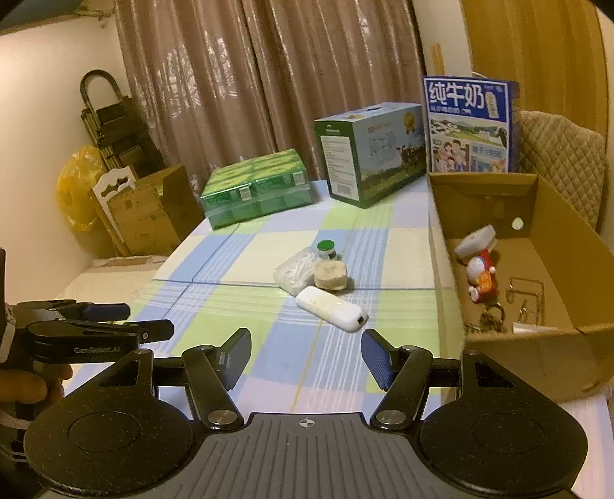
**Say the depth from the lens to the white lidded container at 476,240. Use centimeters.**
38.2 centimeters from the camera.

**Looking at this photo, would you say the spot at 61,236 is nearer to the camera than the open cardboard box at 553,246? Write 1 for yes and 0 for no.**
0

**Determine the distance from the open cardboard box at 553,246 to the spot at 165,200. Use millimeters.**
Approximately 1368 millimeters.

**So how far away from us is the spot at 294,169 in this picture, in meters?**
Its depth is about 0.664 meters.

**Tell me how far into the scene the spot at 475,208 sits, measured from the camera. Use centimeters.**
It's 42.8 centimeters away.

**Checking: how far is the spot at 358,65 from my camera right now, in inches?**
Estimated at 47.8 inches.

